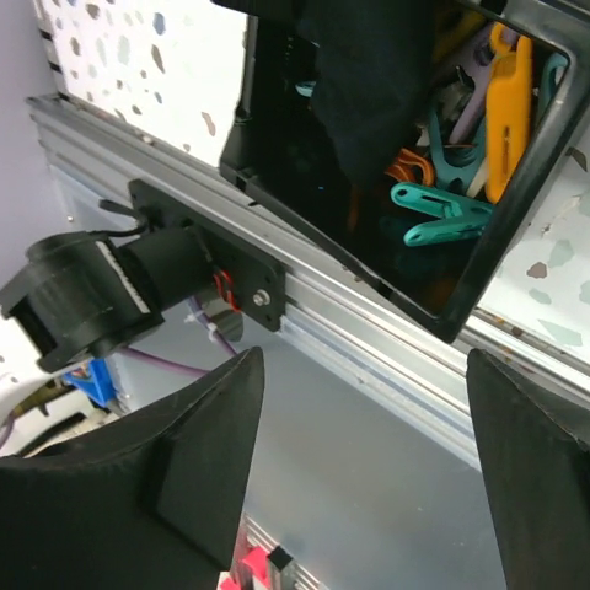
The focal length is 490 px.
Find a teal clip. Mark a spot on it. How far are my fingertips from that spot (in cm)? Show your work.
Where the fingertips would meet: at (364, 360), depth ≈ 14.9 cm
Teal clip: at (464, 215), depth ≈ 21.8 cm
Ahead = object depth - fingertip depth = 21.8 - 14.9 = 6.9 cm
Right of the fingertips ≈ 4.4 cm
Down from the fingertips ≈ -5.7 cm
Total distance = √(ahead² + right² + down²) = √(6.9² + 4.4² + (-5.7)²) = 10.0 cm
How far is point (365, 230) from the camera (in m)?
0.22
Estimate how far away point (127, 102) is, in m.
0.41
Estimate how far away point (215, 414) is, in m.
0.10
